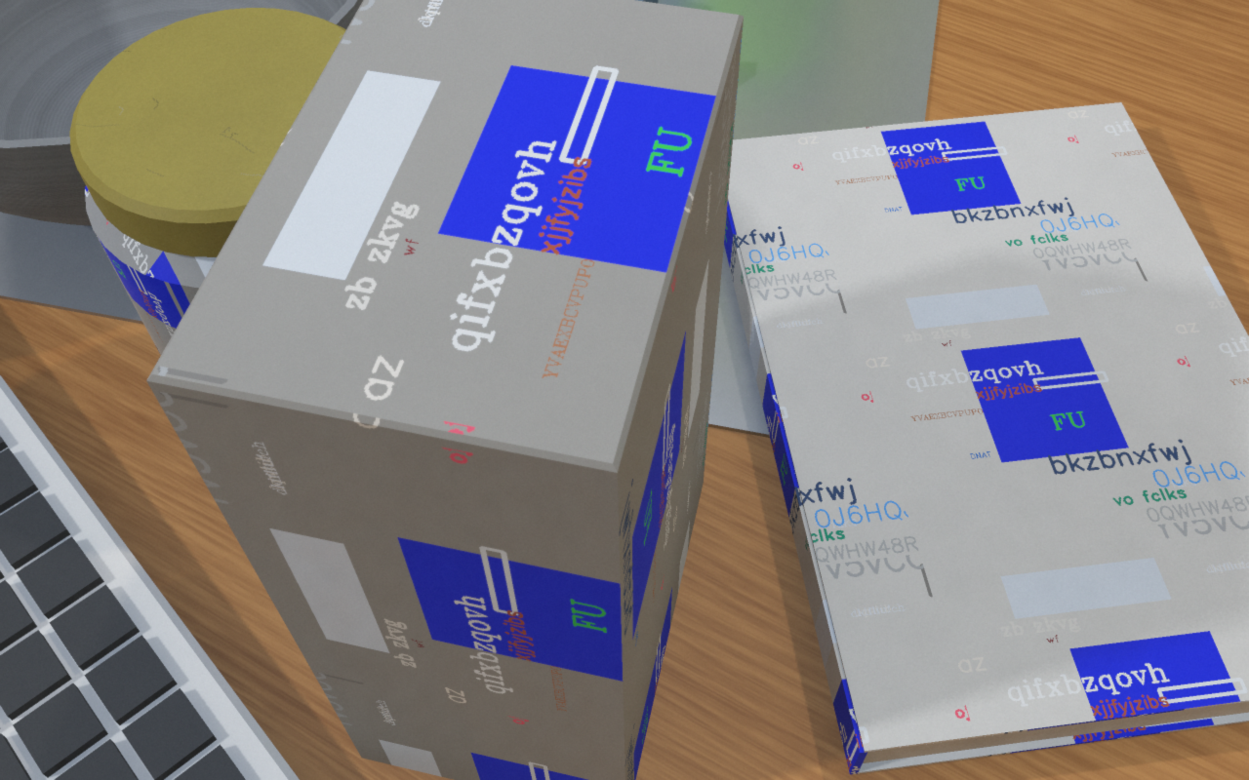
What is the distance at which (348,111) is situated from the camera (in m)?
0.20

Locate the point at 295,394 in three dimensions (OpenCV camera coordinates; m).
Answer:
(-0.046, 0.001, 0.168)

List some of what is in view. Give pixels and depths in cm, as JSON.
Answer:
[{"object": "box", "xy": [476, 372], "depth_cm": 17.0}]

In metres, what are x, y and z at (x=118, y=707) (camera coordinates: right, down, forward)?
(-0.124, 0.078, 0.294)

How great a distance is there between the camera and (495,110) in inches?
7.94

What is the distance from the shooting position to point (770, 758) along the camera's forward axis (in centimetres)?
30.4

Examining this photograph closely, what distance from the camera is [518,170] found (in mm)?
194

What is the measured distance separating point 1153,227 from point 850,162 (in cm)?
9.8

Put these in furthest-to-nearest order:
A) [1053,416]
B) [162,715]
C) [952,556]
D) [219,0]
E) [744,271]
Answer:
[219,0] → [744,271] → [1053,416] → [952,556] → [162,715]

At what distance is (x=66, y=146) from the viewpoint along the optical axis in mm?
325

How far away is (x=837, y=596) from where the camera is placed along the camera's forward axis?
1.014ft

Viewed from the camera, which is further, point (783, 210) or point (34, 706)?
point (783, 210)

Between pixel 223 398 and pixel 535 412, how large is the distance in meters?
0.04

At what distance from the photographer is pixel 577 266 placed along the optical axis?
0.18 meters

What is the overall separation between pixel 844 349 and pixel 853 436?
31 millimetres

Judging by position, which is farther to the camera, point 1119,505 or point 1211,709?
point 1119,505

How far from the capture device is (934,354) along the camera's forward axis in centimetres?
35.4

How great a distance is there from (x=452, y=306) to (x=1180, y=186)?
1.086 feet
